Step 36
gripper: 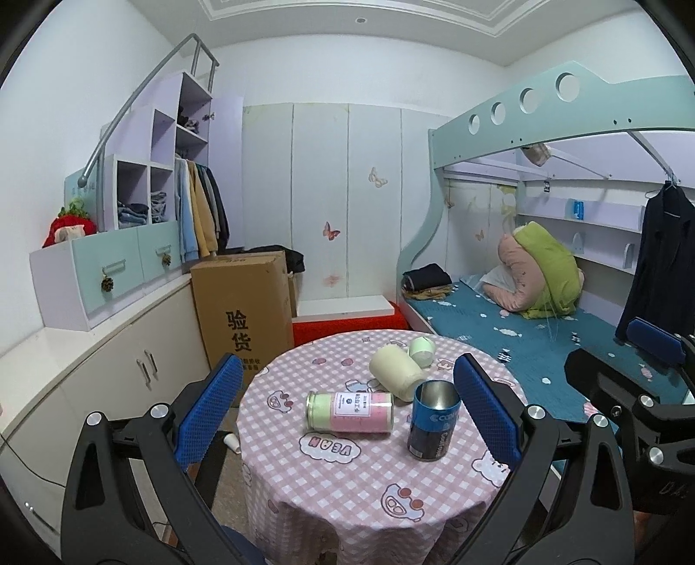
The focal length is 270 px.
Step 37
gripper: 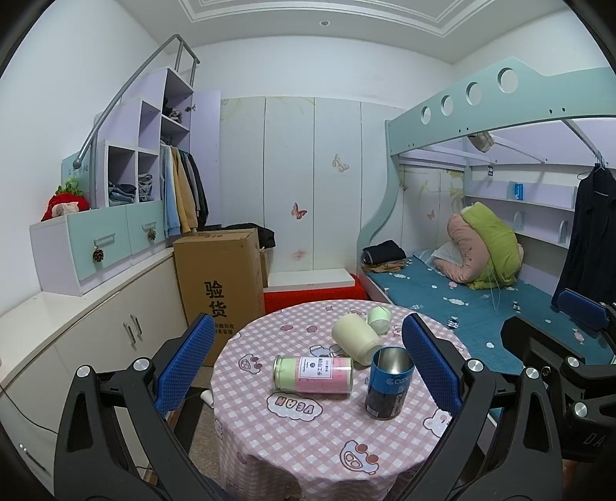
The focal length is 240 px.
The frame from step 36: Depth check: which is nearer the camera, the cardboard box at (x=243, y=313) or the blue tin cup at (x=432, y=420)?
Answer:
blue tin cup
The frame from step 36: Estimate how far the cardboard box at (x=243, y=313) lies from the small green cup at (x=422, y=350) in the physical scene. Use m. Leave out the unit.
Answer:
0.922
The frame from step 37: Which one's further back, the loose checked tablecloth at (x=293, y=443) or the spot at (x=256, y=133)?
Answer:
spot at (x=256, y=133)
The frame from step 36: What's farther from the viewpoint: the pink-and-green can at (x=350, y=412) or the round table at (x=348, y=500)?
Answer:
pink-and-green can
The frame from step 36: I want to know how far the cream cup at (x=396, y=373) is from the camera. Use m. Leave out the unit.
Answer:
0.450
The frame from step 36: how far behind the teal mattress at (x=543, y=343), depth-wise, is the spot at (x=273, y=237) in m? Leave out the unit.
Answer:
0.772
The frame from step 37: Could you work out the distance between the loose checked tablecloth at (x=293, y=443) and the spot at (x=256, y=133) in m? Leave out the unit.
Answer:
1.911
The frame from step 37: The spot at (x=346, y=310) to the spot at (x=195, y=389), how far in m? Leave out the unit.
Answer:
1.091
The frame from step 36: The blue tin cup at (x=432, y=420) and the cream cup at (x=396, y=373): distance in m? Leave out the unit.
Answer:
0.163
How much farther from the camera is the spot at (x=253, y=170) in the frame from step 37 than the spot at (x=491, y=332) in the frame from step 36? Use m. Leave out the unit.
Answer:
0.510
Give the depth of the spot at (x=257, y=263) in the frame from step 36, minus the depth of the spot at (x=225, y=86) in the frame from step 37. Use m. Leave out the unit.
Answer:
-0.431
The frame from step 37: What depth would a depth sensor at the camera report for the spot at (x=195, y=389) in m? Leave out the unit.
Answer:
1.092
